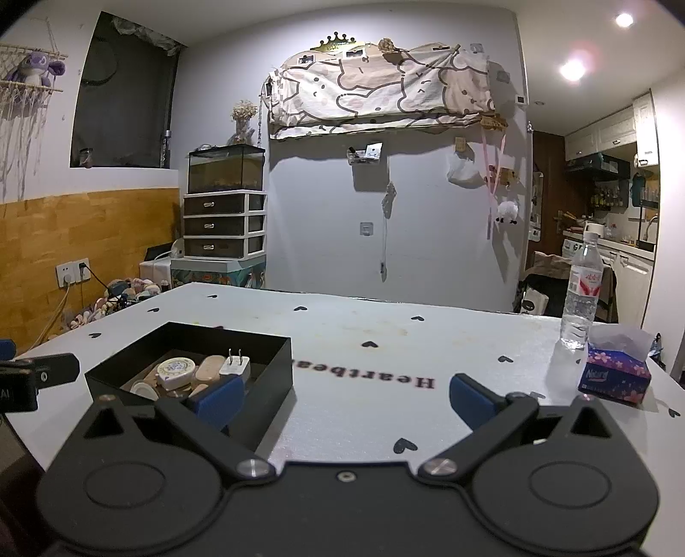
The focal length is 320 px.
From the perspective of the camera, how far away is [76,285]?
0.885 meters

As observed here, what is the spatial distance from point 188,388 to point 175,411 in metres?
0.295

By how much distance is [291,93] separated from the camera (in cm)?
113.8

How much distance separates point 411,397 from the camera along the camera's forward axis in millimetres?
370

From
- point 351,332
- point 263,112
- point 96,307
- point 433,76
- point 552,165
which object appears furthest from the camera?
point 552,165

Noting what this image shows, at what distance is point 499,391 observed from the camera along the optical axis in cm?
37.3

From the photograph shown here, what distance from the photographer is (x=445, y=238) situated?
119.4 cm

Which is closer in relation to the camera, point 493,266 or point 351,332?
point 351,332

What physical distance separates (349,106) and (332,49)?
324 millimetres

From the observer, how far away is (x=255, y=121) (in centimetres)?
122.0

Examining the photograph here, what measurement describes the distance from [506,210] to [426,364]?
88.1cm

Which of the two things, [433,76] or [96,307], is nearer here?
[96,307]

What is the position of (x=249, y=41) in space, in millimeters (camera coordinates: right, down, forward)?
(-490, -1249, 1131)

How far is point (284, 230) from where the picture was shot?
4.439ft

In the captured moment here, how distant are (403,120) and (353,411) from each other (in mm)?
1103

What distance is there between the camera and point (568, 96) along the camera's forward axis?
5.048 feet

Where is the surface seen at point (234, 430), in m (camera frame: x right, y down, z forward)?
(-0.095, 0.109, 0.233)
